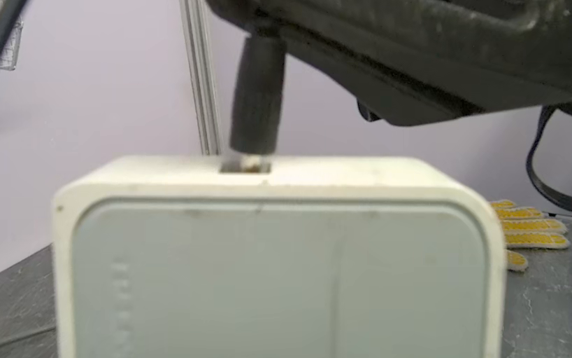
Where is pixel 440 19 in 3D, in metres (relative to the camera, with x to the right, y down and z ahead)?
(0.028, -0.027, 0.085)

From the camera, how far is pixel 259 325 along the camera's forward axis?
0.245ft

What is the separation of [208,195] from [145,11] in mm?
871

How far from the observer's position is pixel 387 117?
0.123 m

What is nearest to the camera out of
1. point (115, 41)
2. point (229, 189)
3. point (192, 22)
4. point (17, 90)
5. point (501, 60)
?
point (229, 189)

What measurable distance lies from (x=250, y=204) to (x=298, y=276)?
0.50 inches

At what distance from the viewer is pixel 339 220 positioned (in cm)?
7.1

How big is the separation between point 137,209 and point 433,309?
4.7cm

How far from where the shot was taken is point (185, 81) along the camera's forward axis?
3.158ft

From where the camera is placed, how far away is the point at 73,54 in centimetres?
73.4

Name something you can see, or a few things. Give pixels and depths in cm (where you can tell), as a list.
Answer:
- port (245, 165): 8.0 cm
- plug (255, 99)
- switch (276, 344): 7.6 cm

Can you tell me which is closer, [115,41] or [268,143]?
[268,143]

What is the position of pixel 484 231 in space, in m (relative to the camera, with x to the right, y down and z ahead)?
(0.029, 0.007, 0.073)

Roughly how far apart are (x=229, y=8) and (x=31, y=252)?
0.742m

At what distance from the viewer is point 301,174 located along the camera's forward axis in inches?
3.00

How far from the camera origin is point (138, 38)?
845 millimetres

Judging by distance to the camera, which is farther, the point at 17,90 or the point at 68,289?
the point at 17,90

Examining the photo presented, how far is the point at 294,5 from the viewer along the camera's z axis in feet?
0.233
